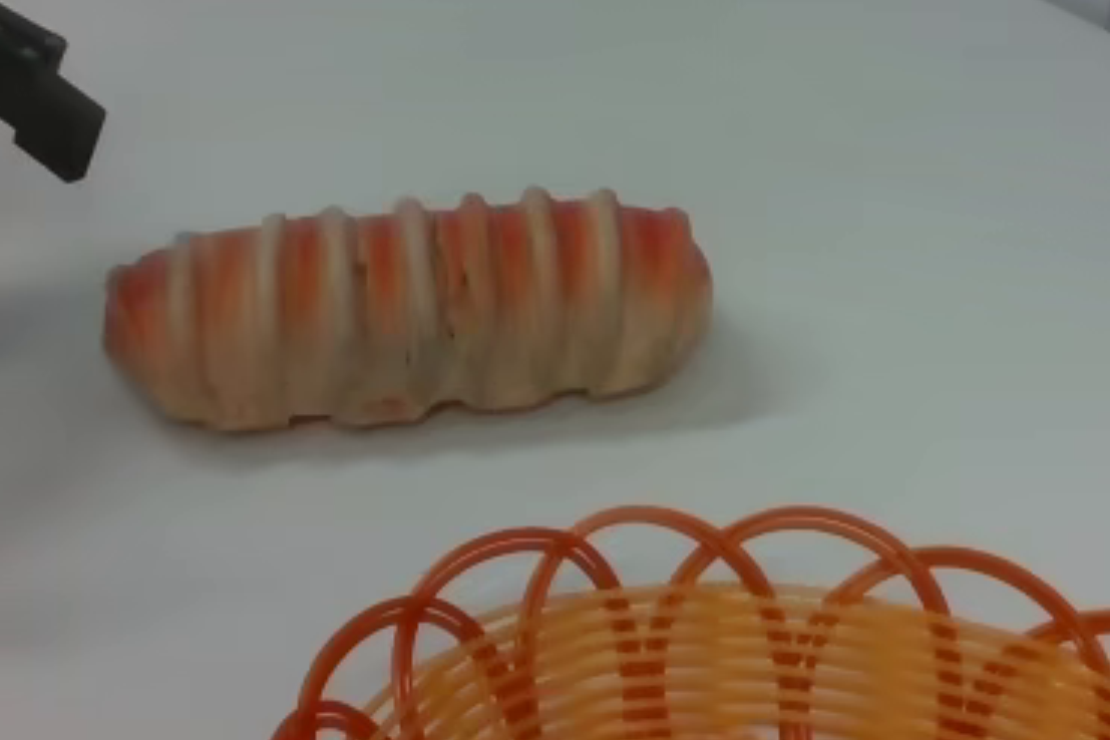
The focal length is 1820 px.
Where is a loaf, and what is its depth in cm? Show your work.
Position in the image: (491, 308)
Opposite edges: (106, 344), (707, 279)
Size in the image = √((707 - 106)² + (344 - 279)²) = 605 px
True size ≈ 14.4 cm
Depth = focal length · true size / size in the image = 1820 · 14.4 / 605 = 43.3 cm
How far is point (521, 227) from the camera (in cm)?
44.0
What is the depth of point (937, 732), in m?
0.31
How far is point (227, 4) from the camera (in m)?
0.68
